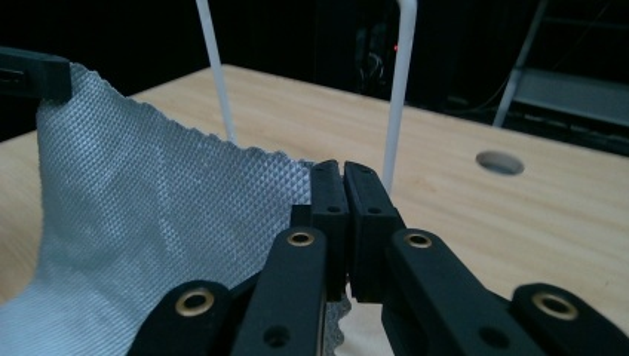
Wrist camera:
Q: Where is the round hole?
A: The round hole is in the wooden tabletop, to the right of the white rods.
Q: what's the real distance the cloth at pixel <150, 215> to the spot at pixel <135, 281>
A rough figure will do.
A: About 2 inches apart.
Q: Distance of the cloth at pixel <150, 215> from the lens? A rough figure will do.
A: 7 inches.
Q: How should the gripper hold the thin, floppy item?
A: Pinch it firmly near an edge or corner and move slowly so it doesn't slip or bunch up.
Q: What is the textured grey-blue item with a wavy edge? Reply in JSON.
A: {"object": "cloth"}
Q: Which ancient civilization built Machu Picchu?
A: The Inca
